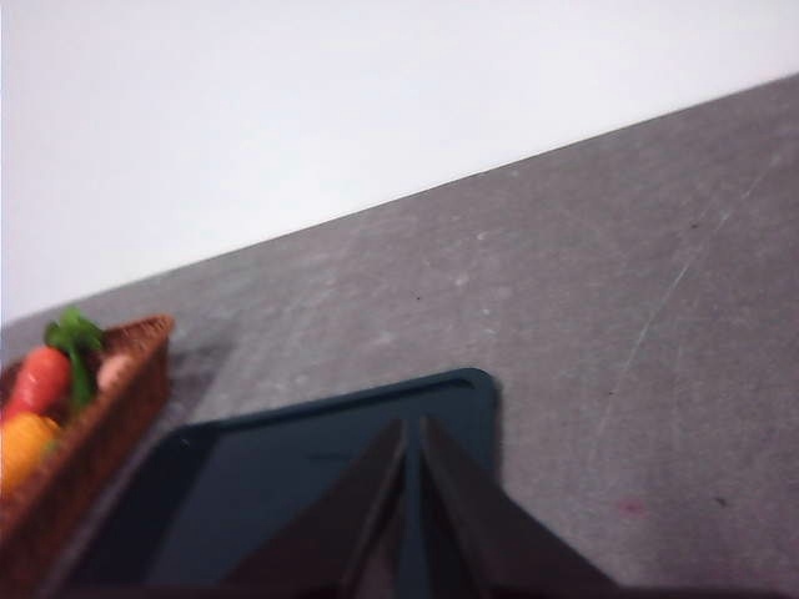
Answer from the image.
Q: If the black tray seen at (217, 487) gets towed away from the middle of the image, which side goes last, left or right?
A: Right
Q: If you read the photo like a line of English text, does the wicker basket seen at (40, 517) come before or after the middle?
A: Before
